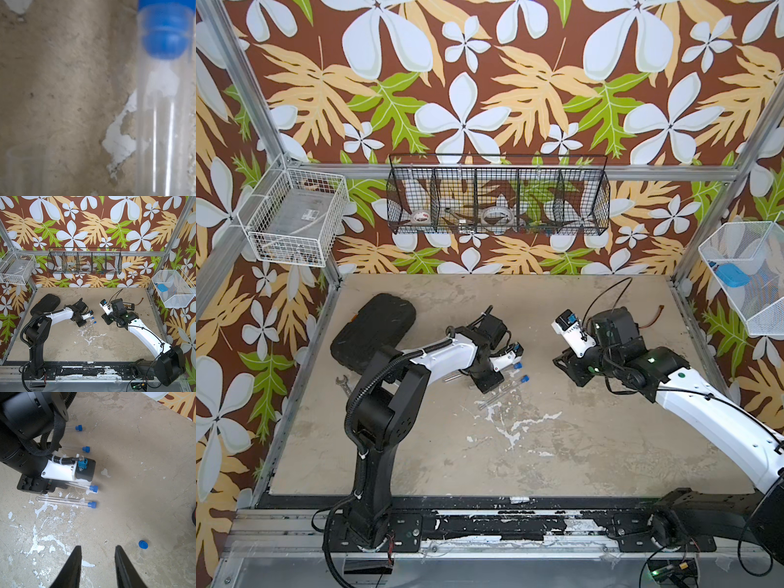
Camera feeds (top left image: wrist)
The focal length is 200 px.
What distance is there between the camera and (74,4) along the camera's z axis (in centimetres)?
8.8

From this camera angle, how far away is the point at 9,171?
0.341 feet

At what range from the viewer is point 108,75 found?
0.087m

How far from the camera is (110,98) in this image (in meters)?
0.088

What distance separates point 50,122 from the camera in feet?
0.315

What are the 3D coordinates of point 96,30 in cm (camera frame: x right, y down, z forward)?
(0.1, -2.5, 8.6)

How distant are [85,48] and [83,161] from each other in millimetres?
46

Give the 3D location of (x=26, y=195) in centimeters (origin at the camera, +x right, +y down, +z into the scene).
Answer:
(-3.2, 4.3, 10.3)

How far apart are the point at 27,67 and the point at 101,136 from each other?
0.040 m

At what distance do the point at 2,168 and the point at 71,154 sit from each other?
33 millimetres

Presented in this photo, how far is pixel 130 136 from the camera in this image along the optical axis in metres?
0.087

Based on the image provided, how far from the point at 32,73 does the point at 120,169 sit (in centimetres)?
5.3

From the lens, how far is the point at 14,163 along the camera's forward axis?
103 millimetres

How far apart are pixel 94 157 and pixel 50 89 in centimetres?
3.3

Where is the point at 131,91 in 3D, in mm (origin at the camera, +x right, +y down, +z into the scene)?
(15, -3, 85)

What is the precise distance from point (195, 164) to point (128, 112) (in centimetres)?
3.7

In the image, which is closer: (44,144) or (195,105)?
(195,105)

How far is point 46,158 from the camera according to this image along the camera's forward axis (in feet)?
0.323

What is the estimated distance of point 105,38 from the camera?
8.6 cm

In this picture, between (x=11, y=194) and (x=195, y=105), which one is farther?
(x=11, y=194)
